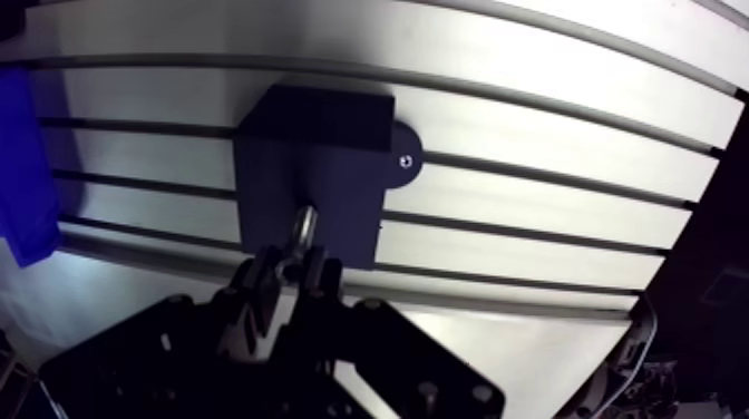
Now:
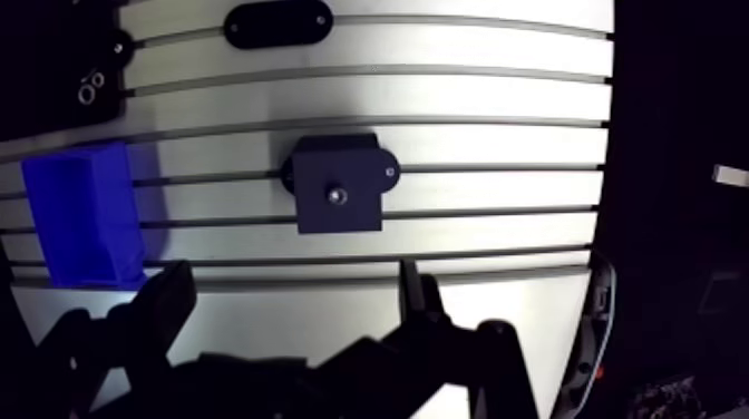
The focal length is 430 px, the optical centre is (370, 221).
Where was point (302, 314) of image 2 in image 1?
hidden
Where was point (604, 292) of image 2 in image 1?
[636, 346]
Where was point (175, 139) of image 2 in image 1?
[91, 68]
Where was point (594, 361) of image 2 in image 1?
[598, 408]
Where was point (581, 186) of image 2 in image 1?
[658, 223]
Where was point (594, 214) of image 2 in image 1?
[661, 259]
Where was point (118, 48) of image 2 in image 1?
out of view
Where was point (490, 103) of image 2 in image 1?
[580, 87]
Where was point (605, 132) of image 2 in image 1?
[714, 162]
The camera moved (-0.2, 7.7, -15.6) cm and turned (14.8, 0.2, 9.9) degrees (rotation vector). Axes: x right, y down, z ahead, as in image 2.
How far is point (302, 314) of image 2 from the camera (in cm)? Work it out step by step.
In image 1: hidden, so can't triangulate
Depth ≈ 48.1 cm
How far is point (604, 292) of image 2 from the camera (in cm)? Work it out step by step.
In image 1: (636, 346)
Lens distortion: too large to triangulate
Depth ≈ 48.3 cm
